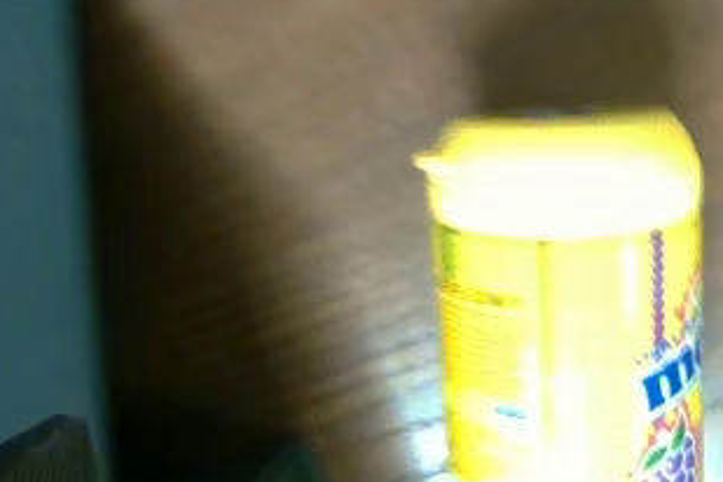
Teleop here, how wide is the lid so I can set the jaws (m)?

Looks like 0.023 m.

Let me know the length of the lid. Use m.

Maybe 0.054 m.

